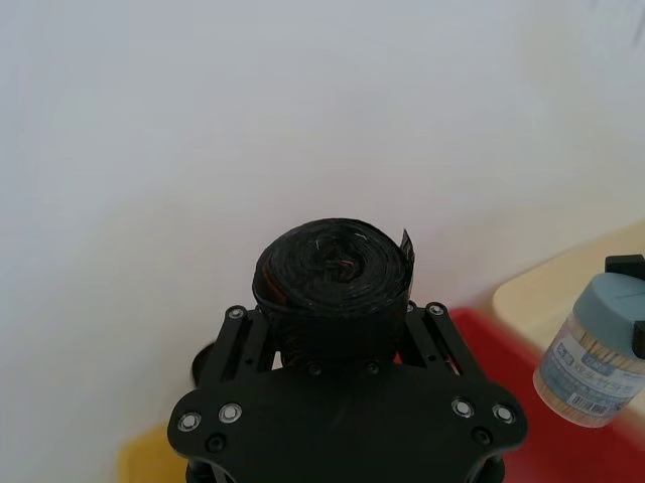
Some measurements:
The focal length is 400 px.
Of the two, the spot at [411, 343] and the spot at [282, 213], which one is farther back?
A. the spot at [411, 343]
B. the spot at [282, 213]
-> B
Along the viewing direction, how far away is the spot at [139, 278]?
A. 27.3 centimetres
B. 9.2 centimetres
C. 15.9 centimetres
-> A
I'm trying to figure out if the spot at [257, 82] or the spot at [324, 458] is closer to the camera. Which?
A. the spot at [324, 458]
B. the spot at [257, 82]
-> A
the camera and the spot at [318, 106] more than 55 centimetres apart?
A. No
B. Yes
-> A
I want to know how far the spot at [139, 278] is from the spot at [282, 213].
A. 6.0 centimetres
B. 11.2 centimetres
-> B
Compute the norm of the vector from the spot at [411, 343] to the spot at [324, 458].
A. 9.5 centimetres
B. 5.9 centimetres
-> B
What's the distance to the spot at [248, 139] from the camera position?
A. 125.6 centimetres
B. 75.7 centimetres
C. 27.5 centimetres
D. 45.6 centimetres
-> C
